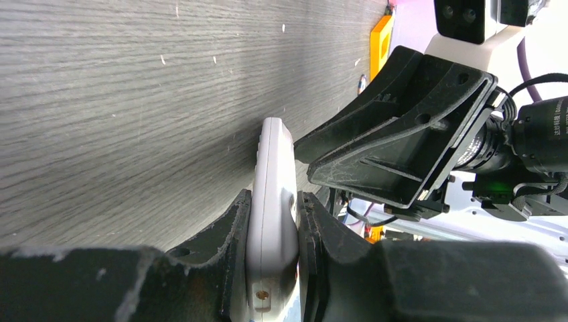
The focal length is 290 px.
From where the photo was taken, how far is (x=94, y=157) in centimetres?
10.9

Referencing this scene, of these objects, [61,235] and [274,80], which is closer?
[61,235]

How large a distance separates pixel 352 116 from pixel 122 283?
0.199 m

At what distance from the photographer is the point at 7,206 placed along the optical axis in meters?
0.088

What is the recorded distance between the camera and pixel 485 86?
173 millimetres

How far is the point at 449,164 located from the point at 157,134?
0.188m

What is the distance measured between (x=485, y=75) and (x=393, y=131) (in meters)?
0.061

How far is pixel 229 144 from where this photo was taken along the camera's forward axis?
18.3cm

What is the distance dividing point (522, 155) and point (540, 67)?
0.513 metres

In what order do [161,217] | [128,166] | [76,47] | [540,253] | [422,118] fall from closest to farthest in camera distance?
[540,253] → [76,47] → [128,166] → [161,217] → [422,118]

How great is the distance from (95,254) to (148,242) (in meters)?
0.120

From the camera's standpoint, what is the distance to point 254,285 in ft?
0.328

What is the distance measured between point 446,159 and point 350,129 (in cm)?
6.9

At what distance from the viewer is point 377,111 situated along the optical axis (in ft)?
0.717

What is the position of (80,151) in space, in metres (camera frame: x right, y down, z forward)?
(-0.074, -0.004, 0.103)

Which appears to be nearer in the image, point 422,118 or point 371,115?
point 422,118

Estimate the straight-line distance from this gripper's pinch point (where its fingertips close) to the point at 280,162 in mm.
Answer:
19

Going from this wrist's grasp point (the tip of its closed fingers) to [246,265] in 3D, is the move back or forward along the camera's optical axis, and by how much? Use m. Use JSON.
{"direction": "back", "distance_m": 0.049}

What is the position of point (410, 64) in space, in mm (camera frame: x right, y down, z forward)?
(93, -72, 212)

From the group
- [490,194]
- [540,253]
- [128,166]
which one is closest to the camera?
[540,253]

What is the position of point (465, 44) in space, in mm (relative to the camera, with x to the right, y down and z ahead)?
(128, -82, 201)

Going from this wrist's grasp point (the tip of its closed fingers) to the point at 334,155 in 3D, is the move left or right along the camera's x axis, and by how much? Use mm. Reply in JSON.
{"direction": "right", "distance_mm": 35}

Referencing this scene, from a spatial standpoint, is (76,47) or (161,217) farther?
(161,217)

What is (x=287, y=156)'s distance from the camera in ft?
0.539

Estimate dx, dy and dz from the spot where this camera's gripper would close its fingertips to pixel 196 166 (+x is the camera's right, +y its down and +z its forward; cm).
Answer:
(-4.5, -1.6, 1.1)

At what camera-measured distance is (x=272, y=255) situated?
102 millimetres

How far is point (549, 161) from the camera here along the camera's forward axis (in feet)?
0.686
